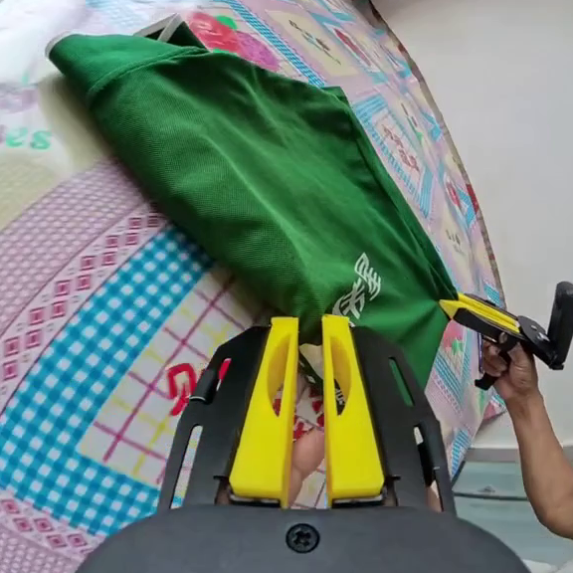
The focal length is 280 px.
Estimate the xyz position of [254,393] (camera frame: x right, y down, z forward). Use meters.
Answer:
(-0.011, 0.033, 0.084)

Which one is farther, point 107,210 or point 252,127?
point 252,127

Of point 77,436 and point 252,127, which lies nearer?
point 77,436

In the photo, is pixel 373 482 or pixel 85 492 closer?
pixel 373 482

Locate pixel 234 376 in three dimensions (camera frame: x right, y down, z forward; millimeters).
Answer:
(-18, 30, 90)

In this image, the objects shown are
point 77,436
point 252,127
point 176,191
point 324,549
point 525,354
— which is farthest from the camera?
point 525,354

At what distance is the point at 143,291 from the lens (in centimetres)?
12.5

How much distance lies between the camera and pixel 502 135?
0.863 meters

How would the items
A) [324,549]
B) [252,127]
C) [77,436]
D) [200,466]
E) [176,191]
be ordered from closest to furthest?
[324,549] < [200,466] < [77,436] < [176,191] < [252,127]

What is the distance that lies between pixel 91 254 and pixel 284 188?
0.116m

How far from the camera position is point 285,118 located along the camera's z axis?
0.679ft

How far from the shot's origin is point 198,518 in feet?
0.143

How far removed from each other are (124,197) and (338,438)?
0.143 meters

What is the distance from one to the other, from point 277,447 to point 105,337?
91 mm

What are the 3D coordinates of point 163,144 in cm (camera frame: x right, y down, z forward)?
(-6.1, -7.1, 12.5)

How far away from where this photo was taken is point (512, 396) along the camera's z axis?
278mm

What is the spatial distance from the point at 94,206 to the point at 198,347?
87mm

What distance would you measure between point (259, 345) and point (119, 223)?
0.300 ft

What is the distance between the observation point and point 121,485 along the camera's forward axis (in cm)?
9.3

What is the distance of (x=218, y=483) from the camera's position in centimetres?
5.7

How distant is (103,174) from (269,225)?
0.296 ft

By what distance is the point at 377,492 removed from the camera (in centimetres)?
5.4

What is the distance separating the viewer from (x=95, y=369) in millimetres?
103
